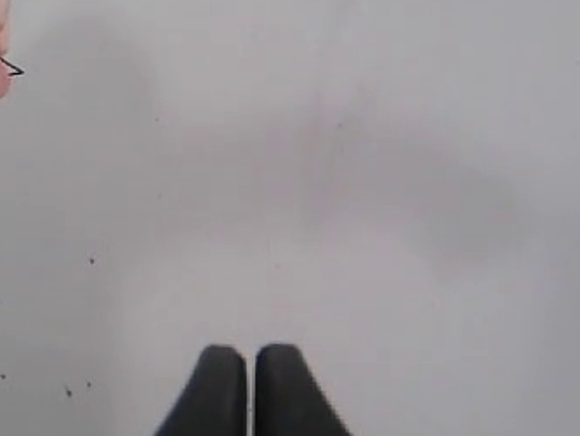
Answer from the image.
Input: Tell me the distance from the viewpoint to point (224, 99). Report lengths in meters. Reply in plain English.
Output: The depth is 0.94 meters.
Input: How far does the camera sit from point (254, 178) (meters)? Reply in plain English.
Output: The camera is 0.90 meters from point (254, 178).
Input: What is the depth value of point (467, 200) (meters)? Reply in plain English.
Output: It's 0.80 meters away.
